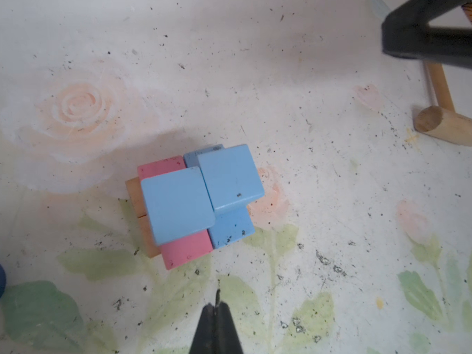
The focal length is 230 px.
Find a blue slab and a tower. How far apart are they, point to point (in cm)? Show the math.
Blue slab: at (232, 228), depth ≈ 14.6 cm
Tower: at (198, 201), depth ≈ 11.4 cm
Offset across the image ≈ 2.6 cm
Depth offset = 14.6 - 11.4 = 3.2 cm
Straight-line distance = sqrt(offset across the image^2 + depth offset^2) = sqrt(2.6^2 + 3.2^2) = 4.1 cm
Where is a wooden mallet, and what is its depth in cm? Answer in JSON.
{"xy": [450, 128], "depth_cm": 24.6}
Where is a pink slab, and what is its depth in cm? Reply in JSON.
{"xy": [186, 251], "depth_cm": 13.5}
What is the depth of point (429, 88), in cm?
29.2
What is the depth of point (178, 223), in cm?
10.9
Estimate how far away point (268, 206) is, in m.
0.19
